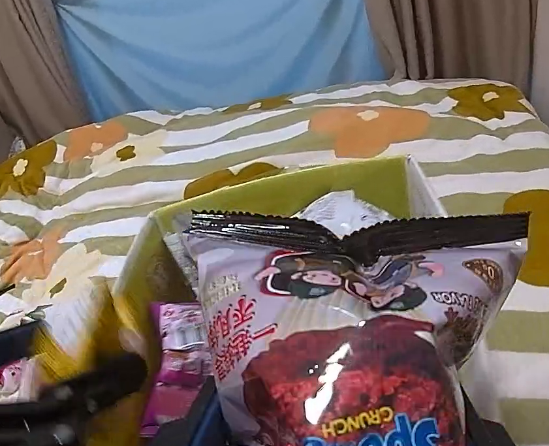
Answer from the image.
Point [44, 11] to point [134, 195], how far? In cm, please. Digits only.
99
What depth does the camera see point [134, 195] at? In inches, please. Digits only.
41
